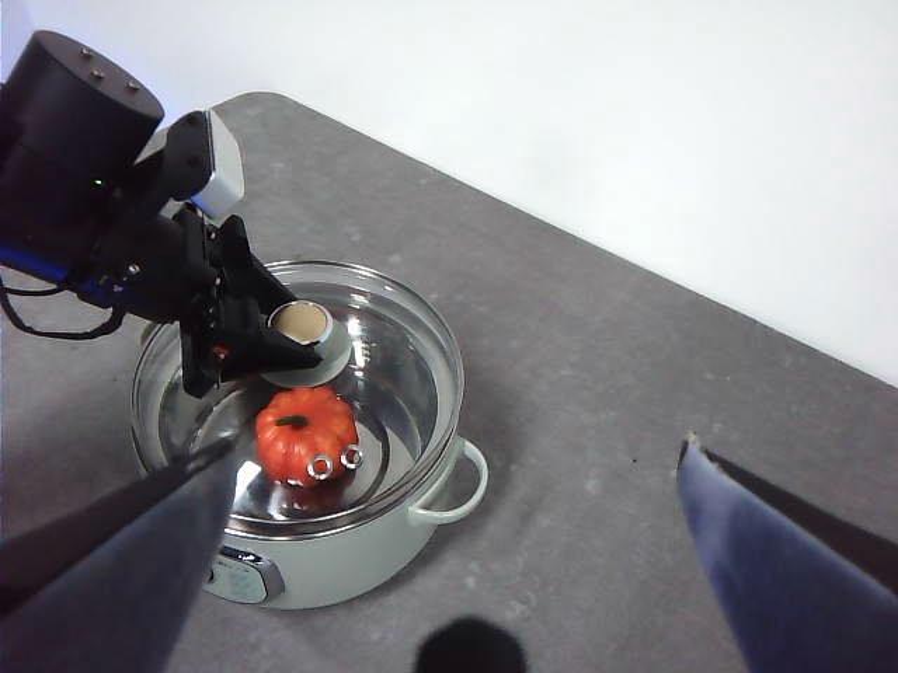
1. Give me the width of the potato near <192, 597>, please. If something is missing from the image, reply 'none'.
none
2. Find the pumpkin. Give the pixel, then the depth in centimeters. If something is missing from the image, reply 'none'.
<305, 433>, 48.0 centimeters
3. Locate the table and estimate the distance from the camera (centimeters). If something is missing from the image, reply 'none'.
<590, 422>, 65.5 centimeters
